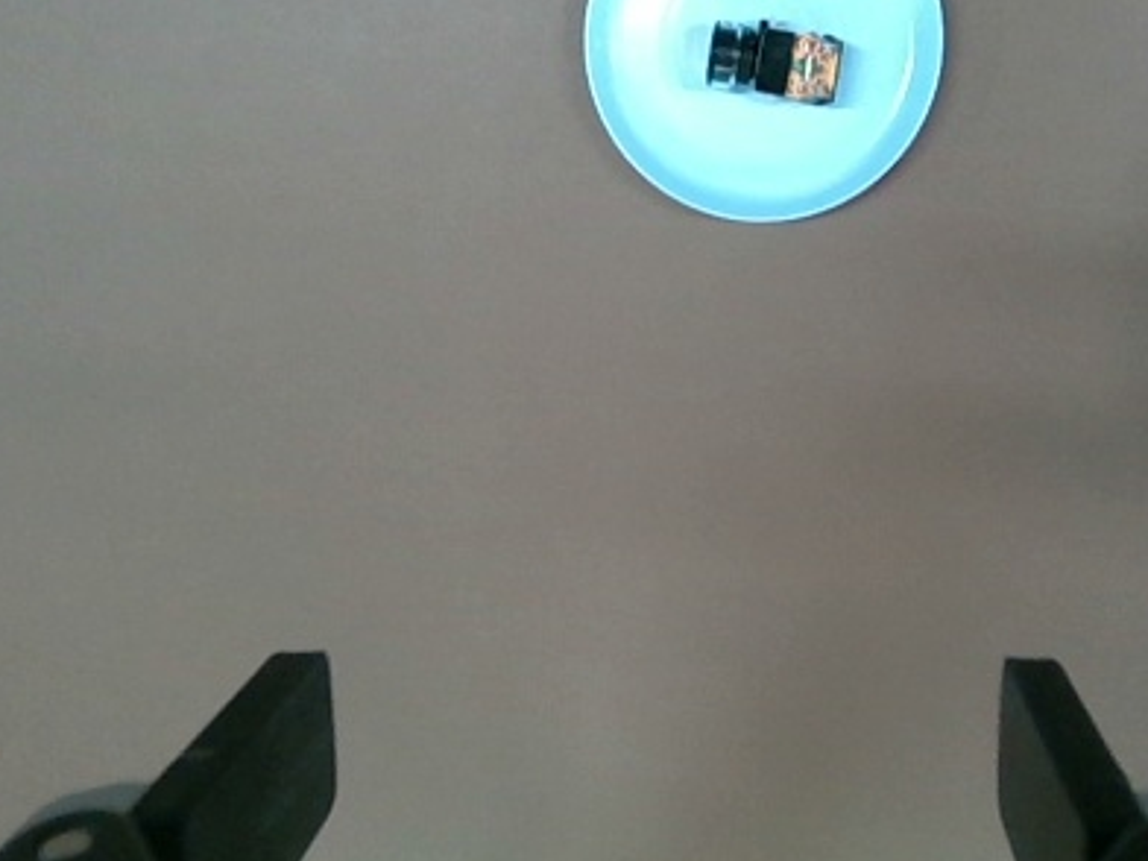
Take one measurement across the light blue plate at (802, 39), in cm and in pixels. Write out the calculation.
Real size ≈ 18.4 cm
Edge pixels: (587, 39), (941, 39)
Size in pixels = 941 − 587 = 354 px
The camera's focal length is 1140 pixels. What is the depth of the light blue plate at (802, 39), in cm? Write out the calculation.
Depth = focal length × real size ÷ size in pixels = 1140 × 18.4 ÷ 354 = 59.3 cm
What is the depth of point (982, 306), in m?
0.62
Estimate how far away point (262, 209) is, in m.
0.63
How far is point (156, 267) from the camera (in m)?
0.64
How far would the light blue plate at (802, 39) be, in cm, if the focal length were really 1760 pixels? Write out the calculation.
Depth = focal length × real size ÷ size in pixels = 1760 × 18.4 ÷ 354 = 91.5 cm
